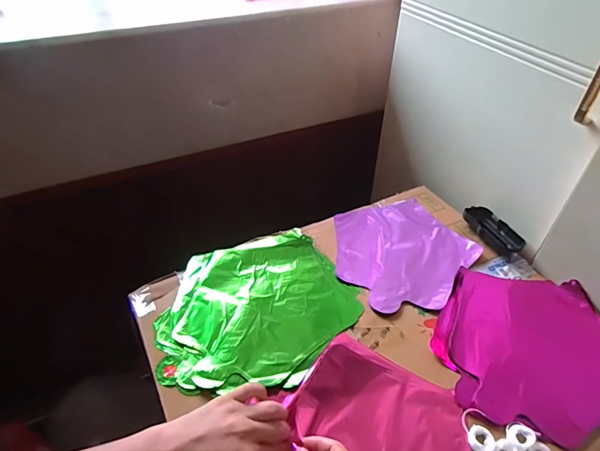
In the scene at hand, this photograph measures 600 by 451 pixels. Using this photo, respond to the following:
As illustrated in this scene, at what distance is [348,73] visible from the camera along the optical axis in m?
1.05

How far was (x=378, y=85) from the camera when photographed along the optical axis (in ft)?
3.56

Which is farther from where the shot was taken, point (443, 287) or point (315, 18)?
point (315, 18)

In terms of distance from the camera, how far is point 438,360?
51.4cm

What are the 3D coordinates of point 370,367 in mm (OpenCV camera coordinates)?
(87, 176, 494)

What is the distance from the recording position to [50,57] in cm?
74.8

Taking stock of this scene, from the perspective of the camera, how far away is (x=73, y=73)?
0.83m

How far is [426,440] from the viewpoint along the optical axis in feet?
1.45

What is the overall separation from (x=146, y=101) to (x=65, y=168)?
26.7cm

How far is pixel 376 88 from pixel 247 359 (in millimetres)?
843

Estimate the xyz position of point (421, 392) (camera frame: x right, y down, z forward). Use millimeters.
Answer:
(146, 201, 478)

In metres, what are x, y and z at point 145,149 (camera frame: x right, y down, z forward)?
(-0.447, -0.220, 1.149)

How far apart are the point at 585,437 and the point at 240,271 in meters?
0.48

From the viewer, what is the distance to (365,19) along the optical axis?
97.1cm

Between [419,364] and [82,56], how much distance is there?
856mm

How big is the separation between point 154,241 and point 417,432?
101.1cm

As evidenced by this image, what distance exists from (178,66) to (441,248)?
796 millimetres

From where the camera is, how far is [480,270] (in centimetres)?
63.8

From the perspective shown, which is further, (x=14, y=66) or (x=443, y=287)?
(x=14, y=66)

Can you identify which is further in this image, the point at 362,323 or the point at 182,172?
the point at 182,172

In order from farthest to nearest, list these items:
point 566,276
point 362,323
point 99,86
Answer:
point 99,86, point 566,276, point 362,323

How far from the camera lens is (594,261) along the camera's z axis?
0.59 metres

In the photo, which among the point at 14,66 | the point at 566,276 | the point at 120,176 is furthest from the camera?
the point at 120,176
